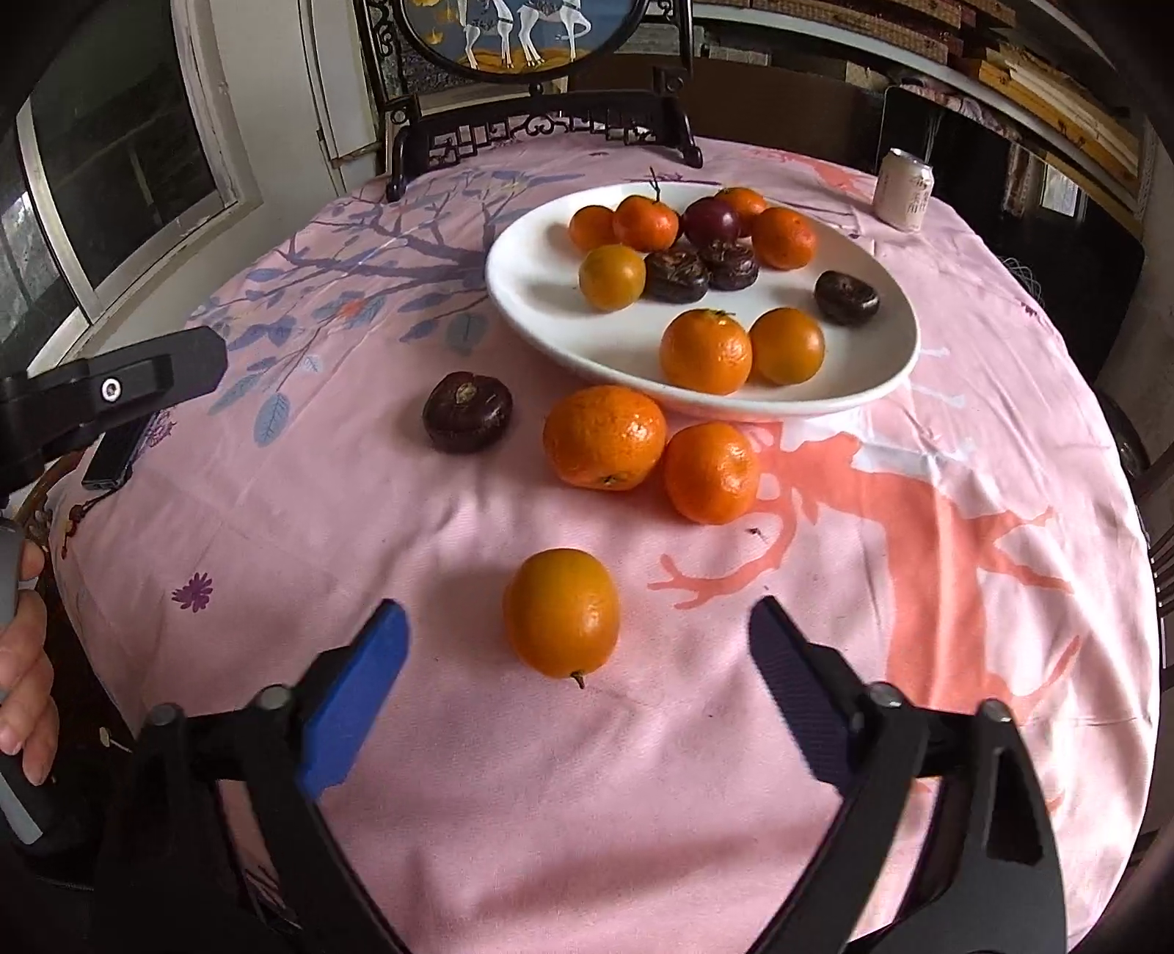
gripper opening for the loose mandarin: 3.6 centimeters
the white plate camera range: 17.4 centimeters
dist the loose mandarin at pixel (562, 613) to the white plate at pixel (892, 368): 18.7 centimeters
